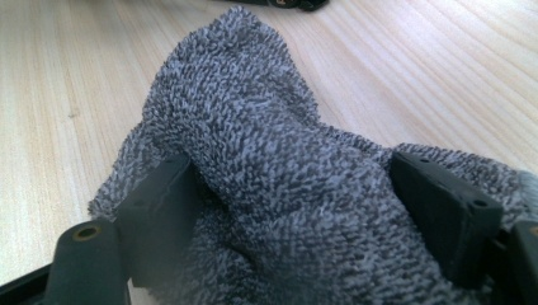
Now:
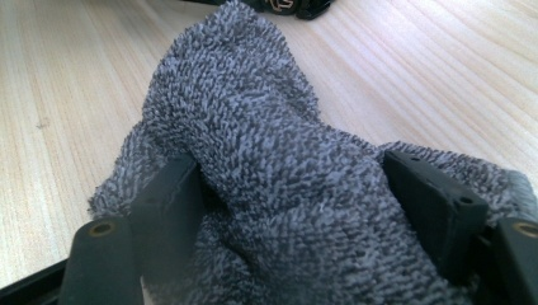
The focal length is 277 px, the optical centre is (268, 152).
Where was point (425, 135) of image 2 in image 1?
[438, 134]
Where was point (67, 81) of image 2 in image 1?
[96, 75]
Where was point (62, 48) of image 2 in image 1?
[93, 45]
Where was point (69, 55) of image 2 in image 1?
[98, 50]
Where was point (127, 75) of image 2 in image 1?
[151, 70]
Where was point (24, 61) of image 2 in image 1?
[59, 56]
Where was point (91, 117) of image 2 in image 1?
[117, 108]
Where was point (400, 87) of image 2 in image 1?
[414, 86]
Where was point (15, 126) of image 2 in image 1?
[50, 115]
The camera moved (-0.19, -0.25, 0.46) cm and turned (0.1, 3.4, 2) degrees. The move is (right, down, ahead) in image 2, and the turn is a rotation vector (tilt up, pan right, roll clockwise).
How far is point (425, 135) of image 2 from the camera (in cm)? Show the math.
Match in image 1: (438, 134)
Lens distortion: small
Without the rotation = (438, 134) rotated by (-0.1, -3.4, -2) degrees = (415, 130)
Disparity in x = 415 − 425 = -10 px
Pixels from centre = 415 − 268 = 147 px
Depth = (focal length × move right − pixels from centre × move ahead) ÷ disparity = (277 × (-0.19) − 147 × 0.46) ÷ (-10) = (-52.63 − 67.62) ÷ (-10) = -120.25 ÷ (-10) = 12.0 cm
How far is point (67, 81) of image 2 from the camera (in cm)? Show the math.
Match in image 1: (96, 75)
Lens distortion: small
Without the rotation = (96, 75) rotated by (-0.1, -3.4, -2) degrees = (70, 79)
Disparity in x = 70 − 67 = 3 px, too small to triangulate
Estimated depth ≈ 13.9 cm
